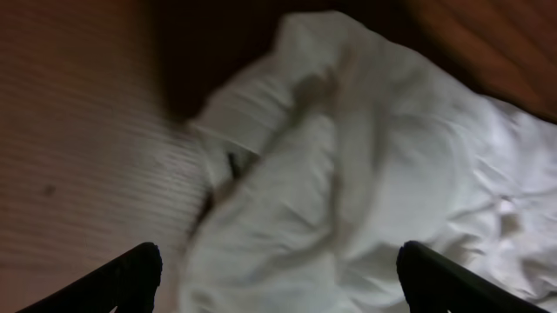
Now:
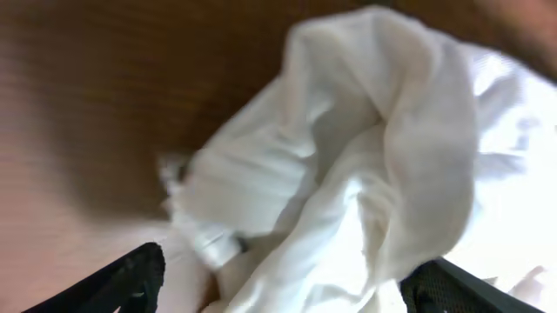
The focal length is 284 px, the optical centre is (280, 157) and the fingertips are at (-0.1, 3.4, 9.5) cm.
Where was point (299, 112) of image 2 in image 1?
[283, 71]
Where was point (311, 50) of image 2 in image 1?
[293, 35]
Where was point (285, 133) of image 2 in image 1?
[272, 81]
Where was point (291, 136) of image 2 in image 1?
[276, 85]
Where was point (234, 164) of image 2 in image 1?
[239, 100]
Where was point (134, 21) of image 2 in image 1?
out of view
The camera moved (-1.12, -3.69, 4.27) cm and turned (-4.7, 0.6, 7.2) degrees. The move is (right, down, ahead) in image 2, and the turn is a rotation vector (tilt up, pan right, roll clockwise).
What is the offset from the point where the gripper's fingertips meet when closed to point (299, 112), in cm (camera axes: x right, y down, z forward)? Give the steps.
Match in image 1: (283, 71)
Lens distortion: small
Without the rotation = (283, 71) rotated by (4.7, -0.6, -7.2) degrees = (267, 45)
Parallax in y = 45 − 112 = -67 px
Pixels from centre = 45 − 157 = -112 px
Depth = (focal length × move down − pixels from centre × move ahead) / parallax = (284 × (-3.69) − (-112) × 4.27) / (-67) = (-1047.96 − (-478.24)) / (-67) = -569.72 / (-67) = 8.5 cm
Right of the camera = (x − centre x) × depth / focal length = (299 − 280) × 8.5 / 284 = 0.6 cm
Down from the camera = (y − centre y) × depth / focal length = (112 − 157) × 8.5 / 284 = -1.3 cm
From the fingertips = (right, down, depth) − fingertips = (0.6, -1.3, 8.5) − (-0.1, 3.4, 9.5) = (0.7, -4.7, -1.0) cm
Would closing now pinch that exact spot? no
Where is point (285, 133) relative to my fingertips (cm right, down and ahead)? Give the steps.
Match in image 1: (272, 81)
Lens distortion: small
Without the rotation = (272, 81) rotated by (4.7, -0.6, -7.2) degrees = (258, 57)
Parallax in y = 57 − 133 = -76 px
Pixels from centre = 57 − 157 = -100 px
Depth = (focal length × move down − pixels from centre × move ahead) / parallax = (284 × (-3.69) − (-100) × 4.27) / (-76) = (-1047.96 − (-427)) / (-76) = -620.96 / (-76) = 8.2 cm
Right of the camera = (x − centre x) × depth / focal length = (285 − 280) × 8.2 / 284 = 0.1 cm
Down from the camera = (y − centre y) × depth / focal length = (133 − 157) × 8.2 / 284 = -0.7 cm
From the fingertips = (right, down, depth) − fingertips = (0.1, -0.7, 8.2) − (-0.1, 3.4, 9.5) = (0.2, -4.1, -1.3) cm
Would closing now pinch that exact spot? no
